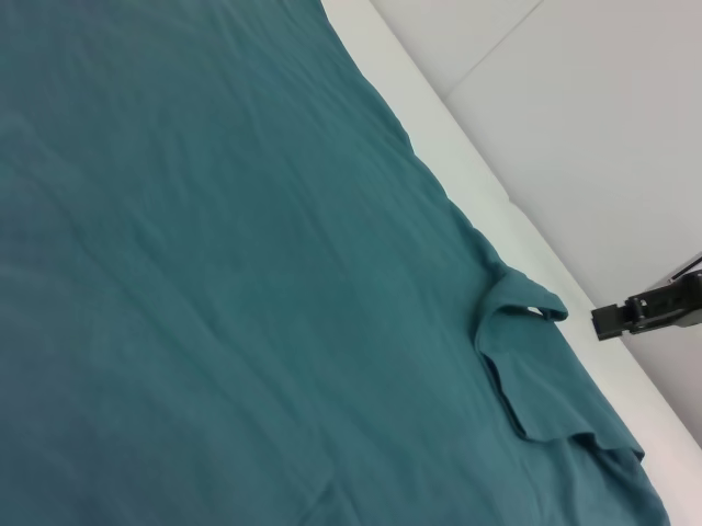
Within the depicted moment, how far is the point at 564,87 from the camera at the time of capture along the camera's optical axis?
0.84 meters

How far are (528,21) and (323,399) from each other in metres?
0.72

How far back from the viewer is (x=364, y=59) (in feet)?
2.54

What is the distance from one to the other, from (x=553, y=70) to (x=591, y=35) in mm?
58

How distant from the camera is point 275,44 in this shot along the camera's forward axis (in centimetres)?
56.6

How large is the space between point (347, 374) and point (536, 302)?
257 millimetres

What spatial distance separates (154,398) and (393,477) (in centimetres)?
12.0

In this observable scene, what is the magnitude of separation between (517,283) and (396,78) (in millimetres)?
388

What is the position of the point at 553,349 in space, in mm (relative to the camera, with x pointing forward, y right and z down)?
(528, 165, 64)

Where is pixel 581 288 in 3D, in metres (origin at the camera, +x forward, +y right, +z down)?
(0.828, 0.293, 0.026)

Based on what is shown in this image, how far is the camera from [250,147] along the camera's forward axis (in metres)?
0.41

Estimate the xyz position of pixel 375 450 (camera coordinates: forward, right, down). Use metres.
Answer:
(0.301, 0.014, 0.082)

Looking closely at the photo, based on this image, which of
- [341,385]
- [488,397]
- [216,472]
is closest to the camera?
[216,472]

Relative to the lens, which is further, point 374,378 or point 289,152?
point 289,152

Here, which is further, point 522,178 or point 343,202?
point 522,178

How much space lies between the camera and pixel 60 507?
0.596ft

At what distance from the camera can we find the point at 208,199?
33.6 cm

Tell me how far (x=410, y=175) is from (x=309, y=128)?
0.417ft

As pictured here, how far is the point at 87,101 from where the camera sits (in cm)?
31.6

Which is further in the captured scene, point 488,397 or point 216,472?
point 488,397

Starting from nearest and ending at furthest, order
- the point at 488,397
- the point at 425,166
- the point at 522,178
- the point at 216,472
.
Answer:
the point at 216,472
the point at 488,397
the point at 425,166
the point at 522,178

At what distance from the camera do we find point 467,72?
36.30 inches

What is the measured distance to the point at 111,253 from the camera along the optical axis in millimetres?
260
